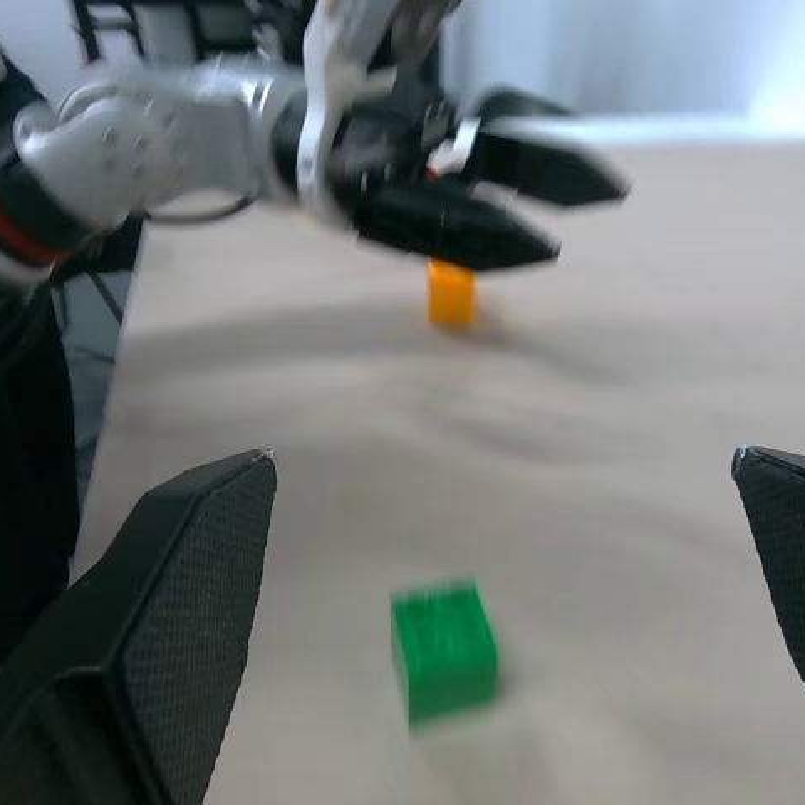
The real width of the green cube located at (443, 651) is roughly 3 centimeters.
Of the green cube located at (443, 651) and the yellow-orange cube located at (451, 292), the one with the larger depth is the yellow-orange cube.
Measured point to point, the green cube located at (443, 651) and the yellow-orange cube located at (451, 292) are 25 centimeters apart.
